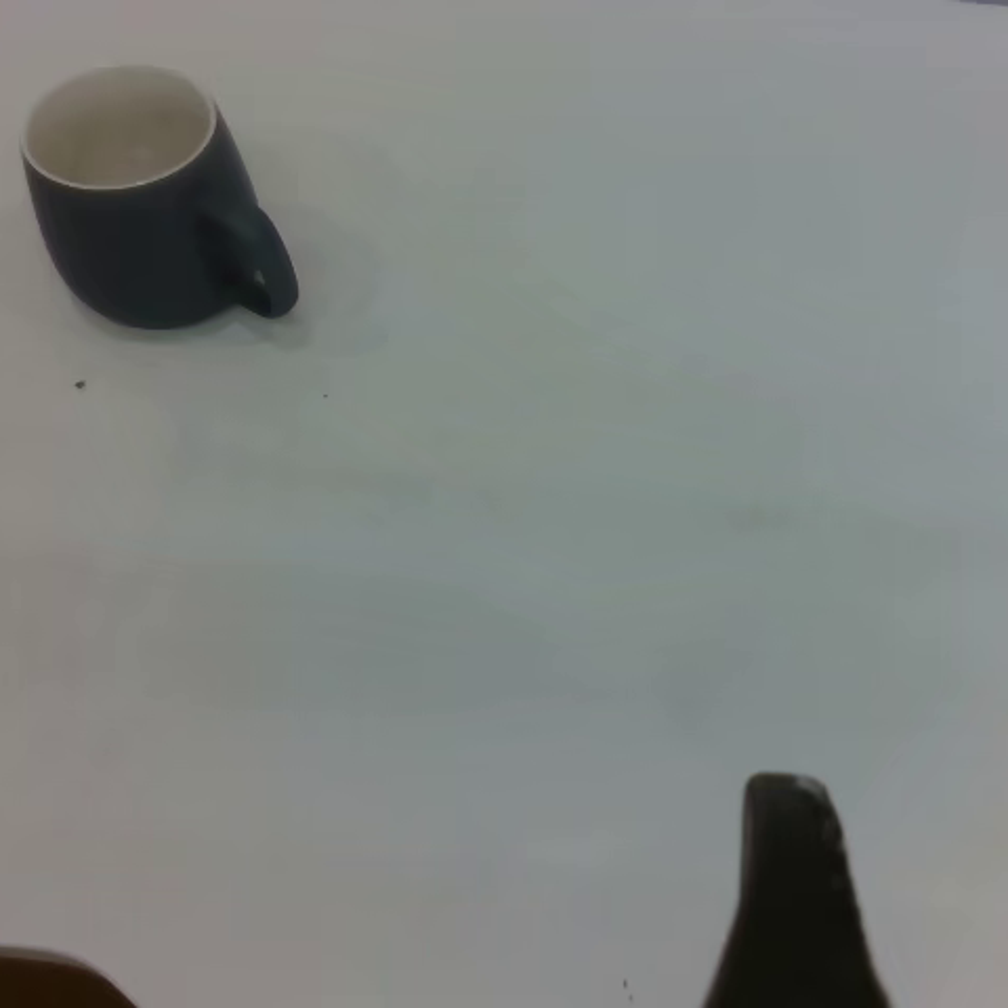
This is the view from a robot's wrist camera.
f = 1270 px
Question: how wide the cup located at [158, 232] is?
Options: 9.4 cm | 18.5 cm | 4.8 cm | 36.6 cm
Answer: 9.4 cm

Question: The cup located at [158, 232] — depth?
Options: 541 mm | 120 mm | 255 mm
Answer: 541 mm

